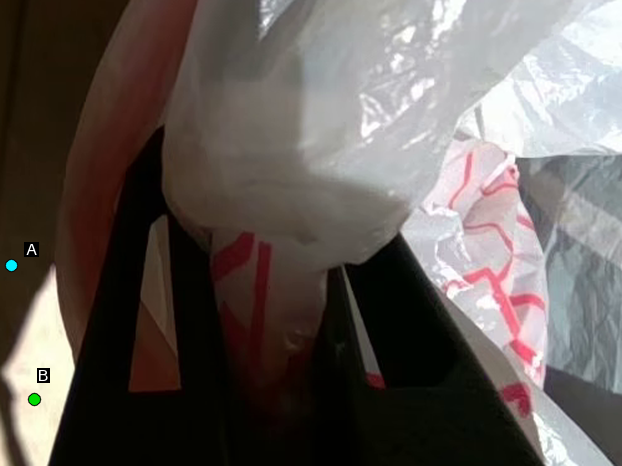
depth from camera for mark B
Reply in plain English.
Somewhere near 14.6 in.
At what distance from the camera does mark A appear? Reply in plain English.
Roughly 14.0 in from the viewpoint.
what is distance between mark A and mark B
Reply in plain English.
The distance is about 2.6 in.
